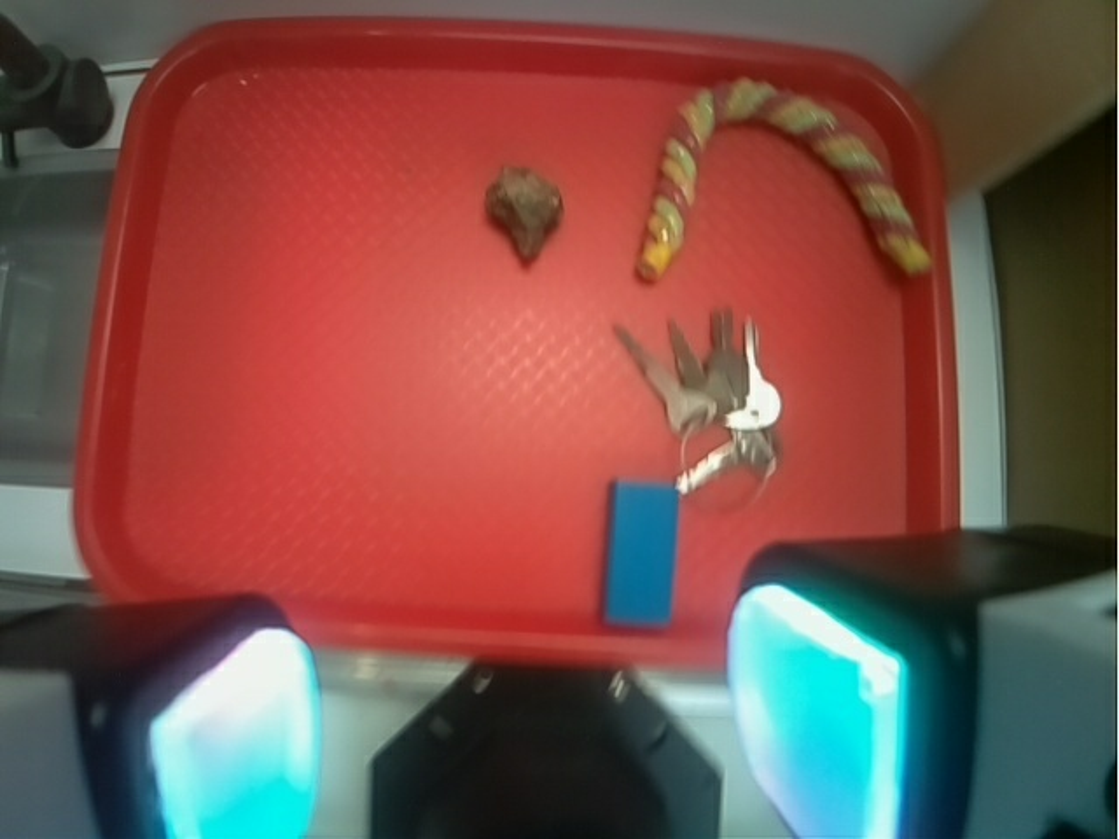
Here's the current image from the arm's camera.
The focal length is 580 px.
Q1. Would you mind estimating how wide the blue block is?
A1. Around 0.029 m.

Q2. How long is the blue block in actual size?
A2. Around 0.061 m.

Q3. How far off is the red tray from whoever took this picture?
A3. Around 0.271 m.

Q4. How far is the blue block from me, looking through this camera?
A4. Around 0.255 m.

